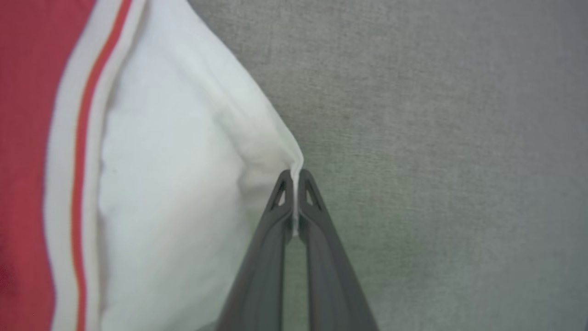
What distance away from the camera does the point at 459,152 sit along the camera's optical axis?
13.7cm

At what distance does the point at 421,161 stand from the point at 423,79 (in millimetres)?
49

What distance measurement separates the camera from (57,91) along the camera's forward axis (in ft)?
0.330

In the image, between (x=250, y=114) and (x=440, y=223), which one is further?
(x=440, y=223)

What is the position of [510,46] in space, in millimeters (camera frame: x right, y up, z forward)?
(157, 85, 154)

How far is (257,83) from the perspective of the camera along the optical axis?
112 millimetres

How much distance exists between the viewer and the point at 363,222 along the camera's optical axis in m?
0.122

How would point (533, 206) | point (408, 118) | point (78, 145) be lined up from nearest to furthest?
point (78, 145) < point (408, 118) < point (533, 206)

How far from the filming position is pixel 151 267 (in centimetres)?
10.8

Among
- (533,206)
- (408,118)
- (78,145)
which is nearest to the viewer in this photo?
(78,145)

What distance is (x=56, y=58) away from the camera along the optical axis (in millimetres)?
100

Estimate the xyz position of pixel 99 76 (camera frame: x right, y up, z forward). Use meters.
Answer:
(-0.094, 0.042, 0.105)

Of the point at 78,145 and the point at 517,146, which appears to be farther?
the point at 517,146

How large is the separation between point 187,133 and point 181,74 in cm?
3.0

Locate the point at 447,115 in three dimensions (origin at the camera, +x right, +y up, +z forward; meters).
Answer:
(0.095, 0.029, 0.136)

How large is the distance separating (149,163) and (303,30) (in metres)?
0.104

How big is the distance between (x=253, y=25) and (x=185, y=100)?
0.051 metres

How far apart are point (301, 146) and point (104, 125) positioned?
0.096m

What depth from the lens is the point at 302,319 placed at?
116 millimetres

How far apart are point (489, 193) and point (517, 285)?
0.070 m

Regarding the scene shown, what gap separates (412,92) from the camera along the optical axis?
13.1cm

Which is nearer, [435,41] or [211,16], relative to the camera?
[211,16]

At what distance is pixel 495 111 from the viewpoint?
0.146 metres
